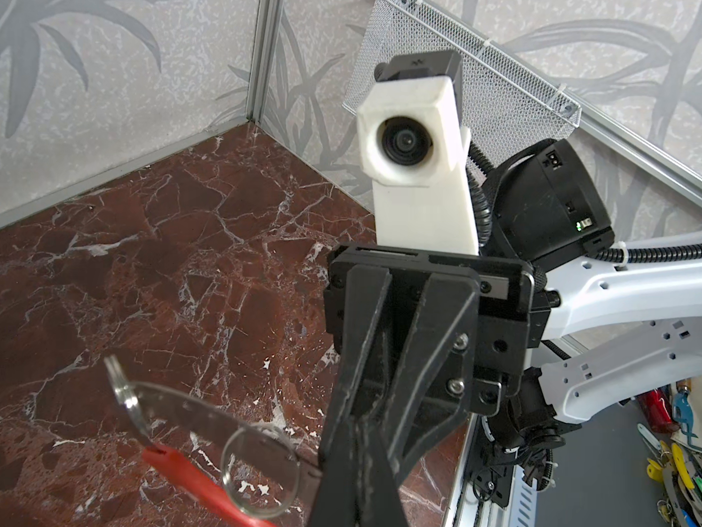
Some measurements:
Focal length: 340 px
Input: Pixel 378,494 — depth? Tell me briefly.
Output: The estimated depth of pixel 378,494 from the camera is 6.9 centimetres.
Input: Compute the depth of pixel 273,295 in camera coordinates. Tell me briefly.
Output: From the viewpoint of this photo, pixel 273,295 is 56.2 centimetres away.
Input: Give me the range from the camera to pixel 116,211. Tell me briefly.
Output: The camera is separated from pixel 116,211 by 54.8 centimetres.
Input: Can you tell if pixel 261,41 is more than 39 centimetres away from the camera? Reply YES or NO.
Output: YES
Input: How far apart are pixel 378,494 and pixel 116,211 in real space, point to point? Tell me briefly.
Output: The vector from pixel 378,494 to pixel 116,211 has a length of 62.5 centimetres.
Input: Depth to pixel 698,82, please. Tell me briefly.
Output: Measured from the camera, pixel 698,82 is 45.3 centimetres away.
